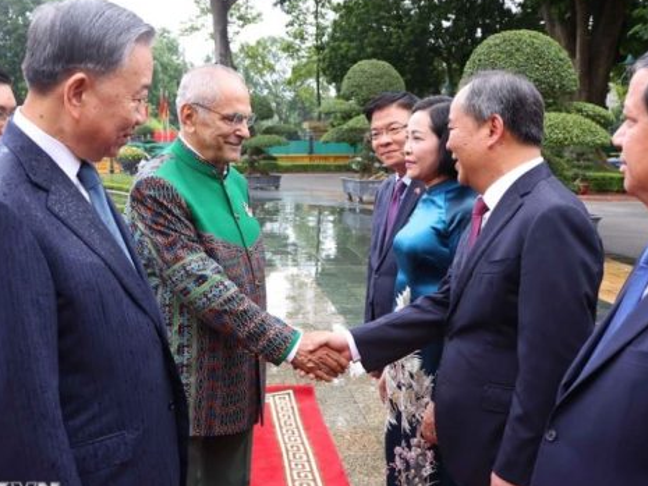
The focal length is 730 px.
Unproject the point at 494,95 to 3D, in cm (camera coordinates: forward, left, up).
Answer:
(208, -48, 42)

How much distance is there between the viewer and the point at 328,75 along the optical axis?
26.8 meters

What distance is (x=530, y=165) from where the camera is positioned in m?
2.08

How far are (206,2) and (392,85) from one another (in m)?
20.2

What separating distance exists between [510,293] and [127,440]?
1.05 metres

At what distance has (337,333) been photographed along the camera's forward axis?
261 centimetres

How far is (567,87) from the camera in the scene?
320 inches

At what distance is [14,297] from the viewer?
1.32 m

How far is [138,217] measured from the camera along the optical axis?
2.38 m

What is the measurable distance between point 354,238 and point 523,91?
30.5 ft

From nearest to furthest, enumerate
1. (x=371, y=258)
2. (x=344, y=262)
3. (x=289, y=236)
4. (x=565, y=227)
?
(x=565, y=227)
(x=371, y=258)
(x=344, y=262)
(x=289, y=236)

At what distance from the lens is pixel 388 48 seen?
2506 centimetres

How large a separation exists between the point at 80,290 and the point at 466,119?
1.21 meters

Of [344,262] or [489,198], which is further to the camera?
[344,262]

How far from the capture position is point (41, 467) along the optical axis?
1360 mm

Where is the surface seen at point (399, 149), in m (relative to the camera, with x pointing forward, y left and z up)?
(3.24, -0.33, 0.41)

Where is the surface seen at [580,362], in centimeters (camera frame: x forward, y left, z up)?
(153, -54, -25)

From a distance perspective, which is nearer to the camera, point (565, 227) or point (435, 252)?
point (565, 227)

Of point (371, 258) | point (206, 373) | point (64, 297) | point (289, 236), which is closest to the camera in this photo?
point (64, 297)

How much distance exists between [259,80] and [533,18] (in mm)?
35525

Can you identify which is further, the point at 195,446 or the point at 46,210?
the point at 195,446

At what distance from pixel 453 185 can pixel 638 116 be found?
1.28m

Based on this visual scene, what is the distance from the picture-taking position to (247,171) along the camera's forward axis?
884 inches
